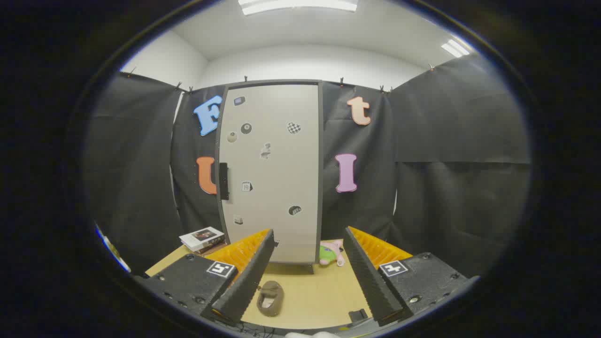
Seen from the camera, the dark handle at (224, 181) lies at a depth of 508 mm.
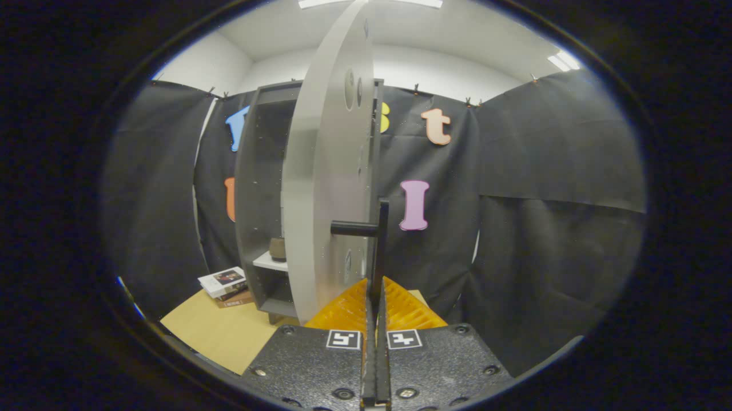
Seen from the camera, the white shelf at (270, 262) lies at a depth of 496 mm.
